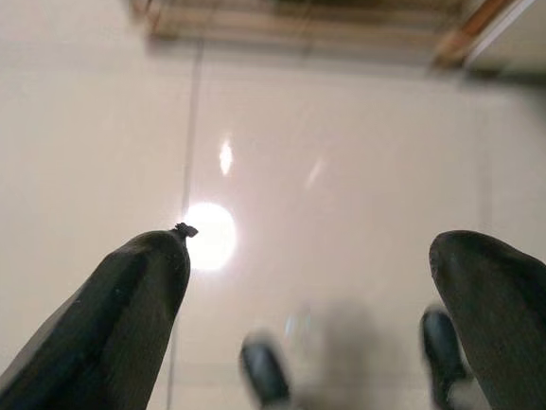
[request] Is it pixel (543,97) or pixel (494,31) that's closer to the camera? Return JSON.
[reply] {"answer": "pixel (494,31)"}
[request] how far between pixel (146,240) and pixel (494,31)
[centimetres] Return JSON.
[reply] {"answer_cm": 82.7}
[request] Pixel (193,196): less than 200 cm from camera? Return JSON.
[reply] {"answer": true}
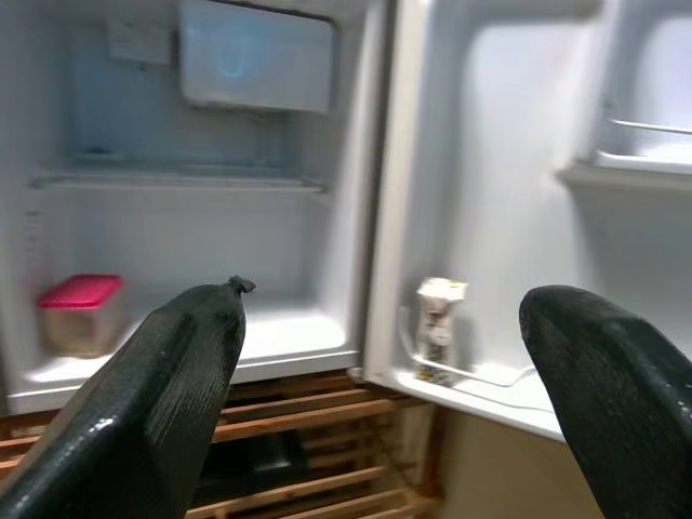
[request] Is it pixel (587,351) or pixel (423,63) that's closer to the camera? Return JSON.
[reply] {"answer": "pixel (587,351)"}
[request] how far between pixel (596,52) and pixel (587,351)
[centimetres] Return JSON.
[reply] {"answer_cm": 31.8}
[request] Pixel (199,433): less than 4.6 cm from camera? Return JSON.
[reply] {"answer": false}
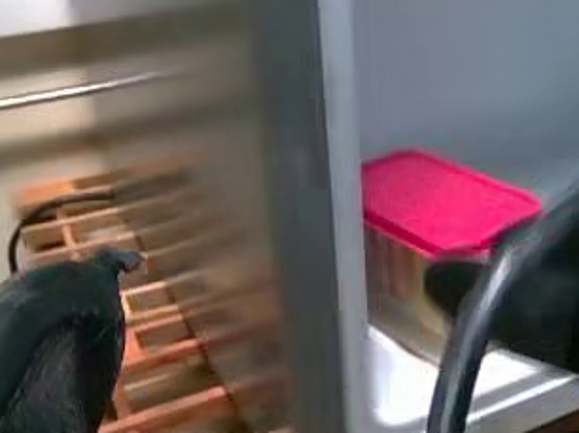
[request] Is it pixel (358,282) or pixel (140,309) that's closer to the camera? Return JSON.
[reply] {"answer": "pixel (358,282)"}
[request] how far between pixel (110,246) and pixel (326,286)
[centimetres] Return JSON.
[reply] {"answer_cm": 31.8}
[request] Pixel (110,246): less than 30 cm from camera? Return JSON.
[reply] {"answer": false}
